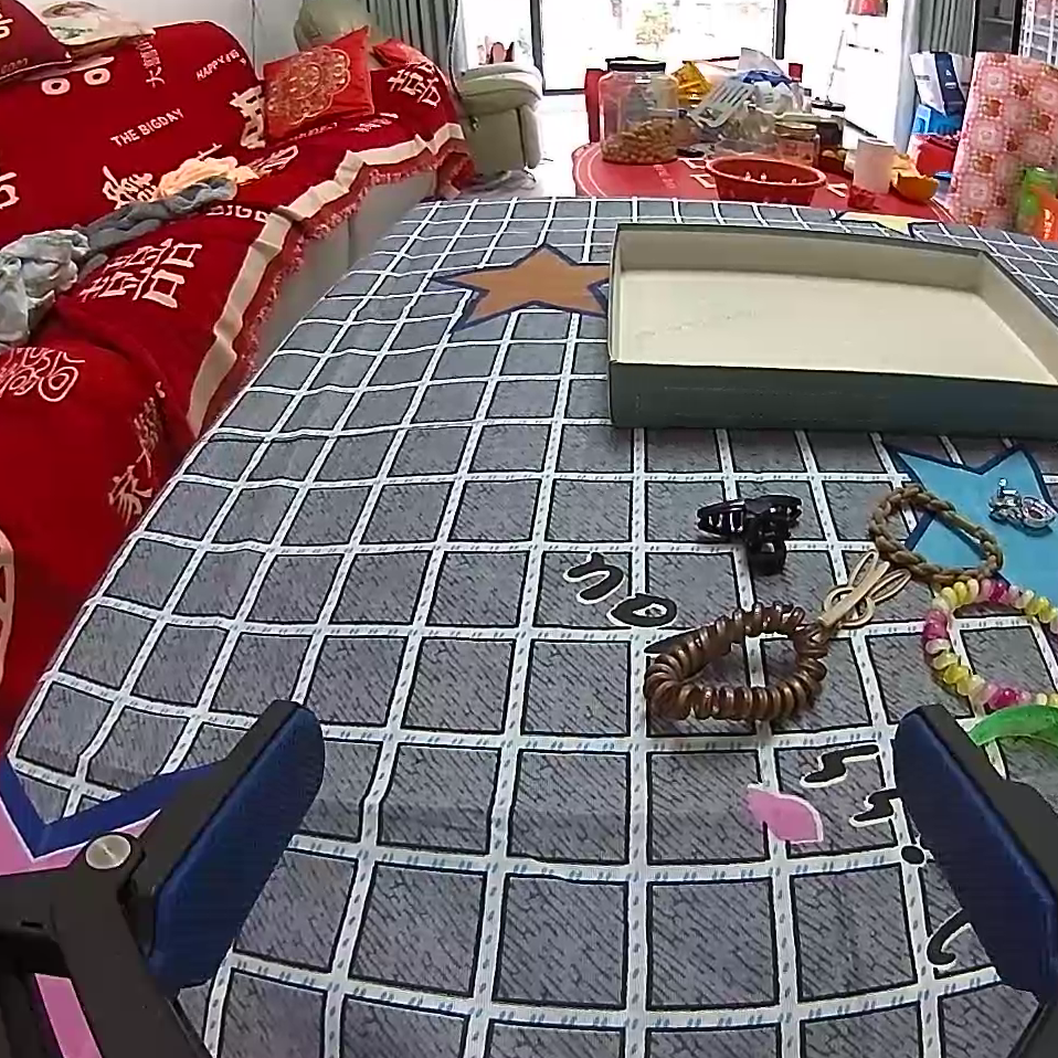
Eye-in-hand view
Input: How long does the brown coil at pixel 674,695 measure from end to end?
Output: 5.6 cm.
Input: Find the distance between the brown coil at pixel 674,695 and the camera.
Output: 19.8 cm.
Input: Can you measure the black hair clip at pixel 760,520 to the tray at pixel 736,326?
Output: 18.8 cm.
